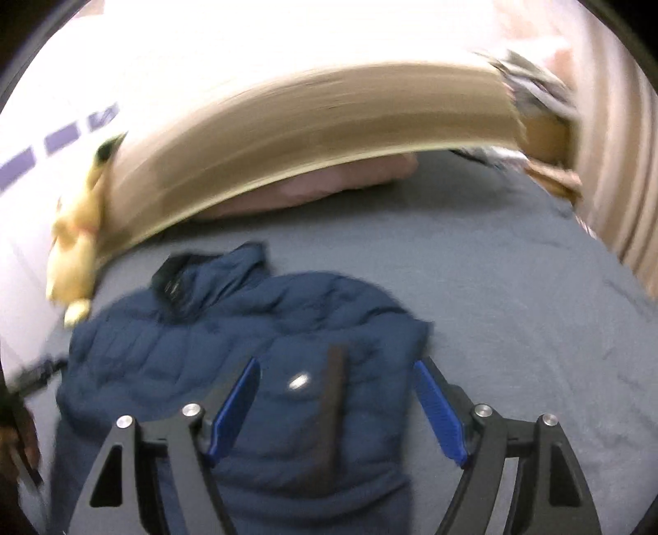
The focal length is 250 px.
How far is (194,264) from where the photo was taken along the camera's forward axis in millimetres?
332

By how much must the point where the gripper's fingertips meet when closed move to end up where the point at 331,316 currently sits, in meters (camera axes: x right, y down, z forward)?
(-0.002, -0.010, 0.121)

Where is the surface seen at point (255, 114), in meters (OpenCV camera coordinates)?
(-0.133, -0.305, 0.347)

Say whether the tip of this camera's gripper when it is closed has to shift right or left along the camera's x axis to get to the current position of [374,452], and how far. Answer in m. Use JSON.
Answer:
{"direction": "right", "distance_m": 0.026}

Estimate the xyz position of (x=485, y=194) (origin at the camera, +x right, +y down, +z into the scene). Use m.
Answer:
(0.363, -0.226, 0.486)

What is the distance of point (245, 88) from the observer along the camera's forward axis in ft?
1.103

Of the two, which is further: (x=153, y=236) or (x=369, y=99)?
(x=153, y=236)

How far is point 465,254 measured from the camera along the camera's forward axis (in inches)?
13.31

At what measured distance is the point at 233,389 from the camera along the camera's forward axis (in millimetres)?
89

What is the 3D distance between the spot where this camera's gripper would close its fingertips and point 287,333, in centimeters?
13.0

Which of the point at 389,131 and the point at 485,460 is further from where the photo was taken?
the point at 389,131

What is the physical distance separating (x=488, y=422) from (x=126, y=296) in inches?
19.74

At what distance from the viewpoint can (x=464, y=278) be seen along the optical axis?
11.89 inches

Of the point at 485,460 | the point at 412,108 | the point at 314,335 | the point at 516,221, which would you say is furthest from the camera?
the point at 516,221

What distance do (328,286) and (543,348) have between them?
259 mm

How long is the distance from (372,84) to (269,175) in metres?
0.251

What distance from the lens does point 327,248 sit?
15.61 inches

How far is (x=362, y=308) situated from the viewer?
250mm

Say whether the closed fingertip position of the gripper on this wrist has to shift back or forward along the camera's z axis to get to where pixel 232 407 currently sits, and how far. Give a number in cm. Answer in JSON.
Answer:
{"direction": "back", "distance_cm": 4.8}

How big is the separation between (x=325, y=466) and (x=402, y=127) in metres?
0.458

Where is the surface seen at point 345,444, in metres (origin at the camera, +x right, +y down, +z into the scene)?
(0.009, 0.103, 0.146)

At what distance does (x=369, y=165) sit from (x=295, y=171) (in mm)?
155

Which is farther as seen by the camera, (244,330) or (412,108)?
(412,108)

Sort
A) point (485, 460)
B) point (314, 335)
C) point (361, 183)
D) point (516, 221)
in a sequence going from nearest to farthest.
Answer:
point (485, 460) → point (314, 335) → point (516, 221) → point (361, 183)

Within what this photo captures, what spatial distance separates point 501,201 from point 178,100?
0.785 m

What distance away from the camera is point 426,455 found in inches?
6.33

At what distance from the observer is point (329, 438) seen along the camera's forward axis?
0.148 meters
